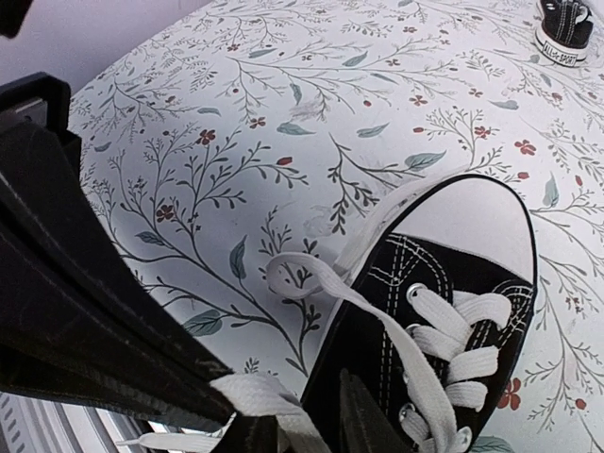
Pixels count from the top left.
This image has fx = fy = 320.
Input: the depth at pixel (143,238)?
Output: 21.5 cm.
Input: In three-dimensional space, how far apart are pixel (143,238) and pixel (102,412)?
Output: 12.6 cm.
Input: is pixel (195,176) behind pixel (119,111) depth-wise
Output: No.
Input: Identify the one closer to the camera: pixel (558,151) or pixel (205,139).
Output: Pixel (558,151).
